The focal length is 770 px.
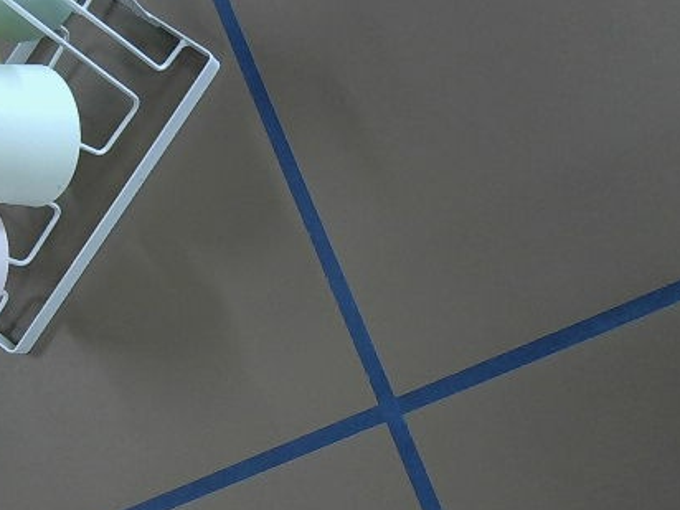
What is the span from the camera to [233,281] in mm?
458

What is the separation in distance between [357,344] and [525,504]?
4.78 inches

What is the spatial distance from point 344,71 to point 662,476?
282 millimetres

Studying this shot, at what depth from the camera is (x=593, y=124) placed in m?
0.429

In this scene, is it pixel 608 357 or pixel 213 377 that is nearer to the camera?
pixel 608 357

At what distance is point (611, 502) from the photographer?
1.294 ft

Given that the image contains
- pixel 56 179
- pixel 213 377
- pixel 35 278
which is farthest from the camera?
pixel 35 278

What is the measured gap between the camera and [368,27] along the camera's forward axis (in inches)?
18.37

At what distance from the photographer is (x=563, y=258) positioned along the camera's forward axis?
0.420 metres

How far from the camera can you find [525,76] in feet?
1.448

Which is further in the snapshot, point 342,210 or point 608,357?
point 342,210

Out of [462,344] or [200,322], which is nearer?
[462,344]

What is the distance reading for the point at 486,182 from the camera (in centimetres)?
43.5

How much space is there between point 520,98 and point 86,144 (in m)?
0.272

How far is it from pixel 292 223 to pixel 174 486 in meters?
0.170

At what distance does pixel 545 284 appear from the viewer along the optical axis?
1.375ft

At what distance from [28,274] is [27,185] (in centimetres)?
12.1

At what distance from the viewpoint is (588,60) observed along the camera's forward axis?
1.428 feet

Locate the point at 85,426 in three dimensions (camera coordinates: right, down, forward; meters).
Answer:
(-0.157, 0.106, 0.462)

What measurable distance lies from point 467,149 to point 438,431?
0.519ft

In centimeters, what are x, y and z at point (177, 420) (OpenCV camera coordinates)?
(-9.7, 9.8, 45.0)

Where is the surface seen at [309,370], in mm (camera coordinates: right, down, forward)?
(-18, 66, 439)

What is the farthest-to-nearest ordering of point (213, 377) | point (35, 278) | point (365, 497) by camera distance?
point (35, 278) → point (213, 377) → point (365, 497)
